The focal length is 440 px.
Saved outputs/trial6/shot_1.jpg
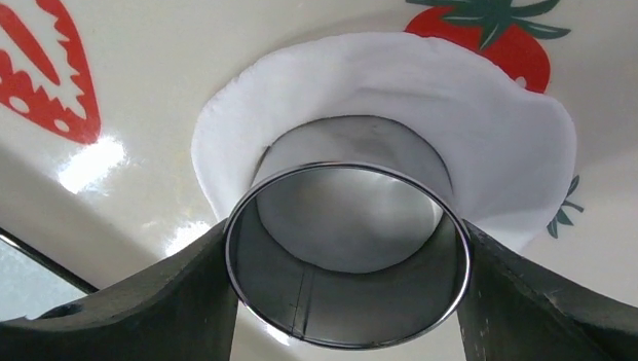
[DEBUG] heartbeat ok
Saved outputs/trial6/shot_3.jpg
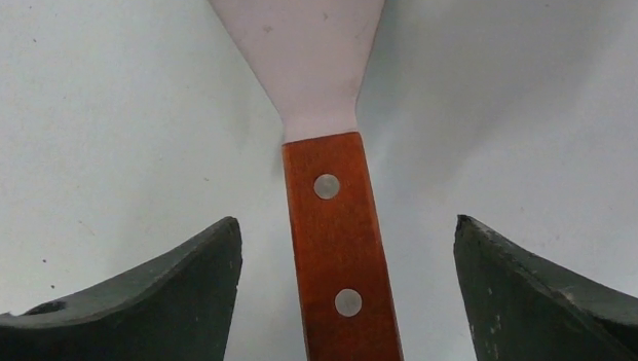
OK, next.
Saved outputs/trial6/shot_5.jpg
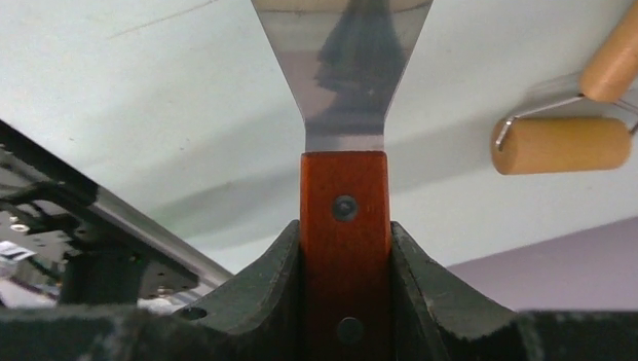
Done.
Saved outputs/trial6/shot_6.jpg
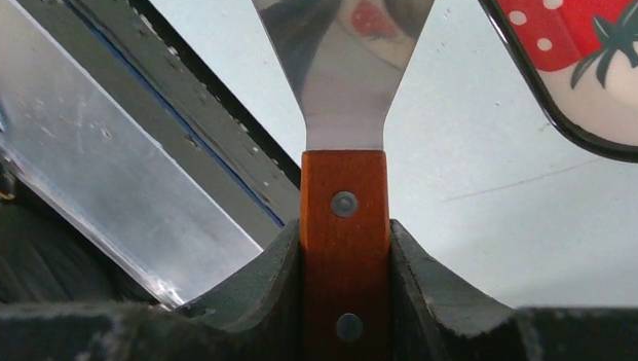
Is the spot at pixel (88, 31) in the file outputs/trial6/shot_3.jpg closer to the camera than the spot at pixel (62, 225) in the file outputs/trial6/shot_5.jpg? yes
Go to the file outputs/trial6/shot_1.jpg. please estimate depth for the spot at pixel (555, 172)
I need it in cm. around 13.4 centimeters
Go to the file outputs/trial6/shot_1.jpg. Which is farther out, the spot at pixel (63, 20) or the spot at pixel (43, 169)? the spot at pixel (43, 169)
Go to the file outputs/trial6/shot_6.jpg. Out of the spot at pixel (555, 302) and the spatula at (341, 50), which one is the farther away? the spot at pixel (555, 302)
